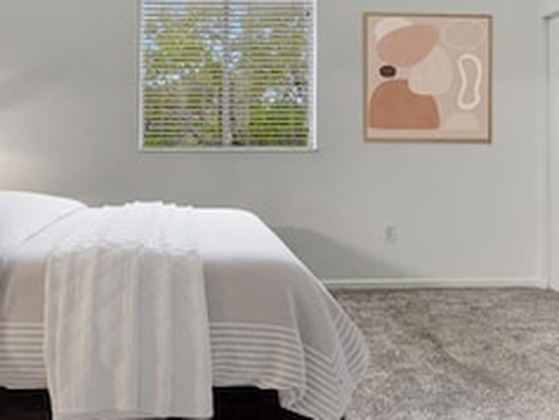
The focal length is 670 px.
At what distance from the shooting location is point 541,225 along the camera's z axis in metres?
5.00

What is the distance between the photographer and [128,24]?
15.0ft

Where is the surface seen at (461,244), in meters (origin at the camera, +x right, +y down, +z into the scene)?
(1.28, 0.24, 4.98)

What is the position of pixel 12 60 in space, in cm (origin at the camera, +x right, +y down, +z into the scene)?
(-186, -104, 447)

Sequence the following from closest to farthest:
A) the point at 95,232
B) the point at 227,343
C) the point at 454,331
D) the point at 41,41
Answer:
1. the point at 227,343
2. the point at 95,232
3. the point at 454,331
4. the point at 41,41

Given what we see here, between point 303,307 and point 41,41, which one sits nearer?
point 303,307

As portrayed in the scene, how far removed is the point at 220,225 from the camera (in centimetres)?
251

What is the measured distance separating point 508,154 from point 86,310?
397 centimetres

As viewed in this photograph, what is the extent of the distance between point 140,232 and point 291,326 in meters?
0.68

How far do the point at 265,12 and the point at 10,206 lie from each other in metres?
2.96

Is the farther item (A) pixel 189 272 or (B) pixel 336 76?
(B) pixel 336 76

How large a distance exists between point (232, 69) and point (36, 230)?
2789 mm

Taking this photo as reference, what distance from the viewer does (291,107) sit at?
15.8ft

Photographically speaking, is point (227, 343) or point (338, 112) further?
point (338, 112)

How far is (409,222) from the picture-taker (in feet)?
16.1

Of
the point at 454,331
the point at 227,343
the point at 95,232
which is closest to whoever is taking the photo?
the point at 227,343

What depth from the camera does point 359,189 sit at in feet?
15.9

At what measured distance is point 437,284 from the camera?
4.97 meters

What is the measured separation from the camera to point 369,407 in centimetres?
266

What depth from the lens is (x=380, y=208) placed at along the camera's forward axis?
4885 mm

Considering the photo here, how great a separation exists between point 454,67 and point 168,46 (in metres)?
2.04

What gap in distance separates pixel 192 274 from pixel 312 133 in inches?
125

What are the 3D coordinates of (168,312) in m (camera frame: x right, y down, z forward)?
(-0.29, 0.26, 1.72)
